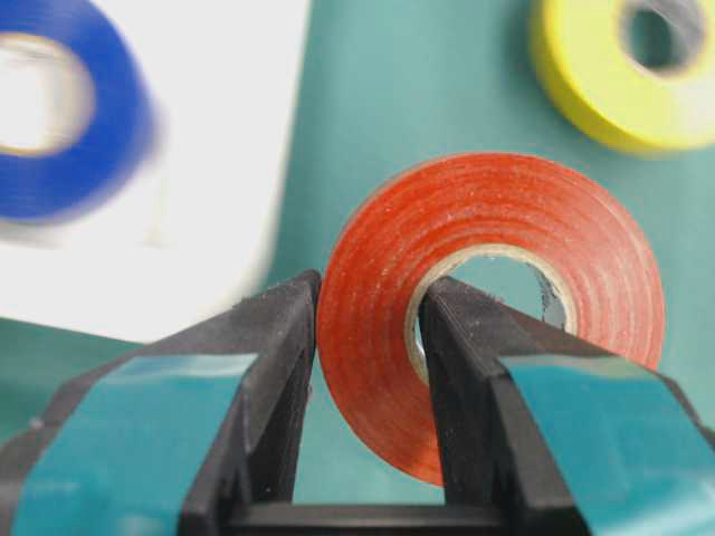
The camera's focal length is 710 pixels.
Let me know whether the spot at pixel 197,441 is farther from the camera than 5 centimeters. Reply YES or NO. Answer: YES.
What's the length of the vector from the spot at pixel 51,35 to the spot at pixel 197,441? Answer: Just about 17.5 centimeters.
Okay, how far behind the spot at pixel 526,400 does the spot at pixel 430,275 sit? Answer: by 5.2 centimeters
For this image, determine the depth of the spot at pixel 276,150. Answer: I'd say 19.6 centimeters.
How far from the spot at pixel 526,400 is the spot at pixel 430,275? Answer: Approximately 5.4 centimeters.
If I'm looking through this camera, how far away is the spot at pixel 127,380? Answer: It's 8.9 centimeters away.
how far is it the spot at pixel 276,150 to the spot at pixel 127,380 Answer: Looks like 11.6 centimeters.
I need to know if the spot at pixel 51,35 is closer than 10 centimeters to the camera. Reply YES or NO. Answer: NO.
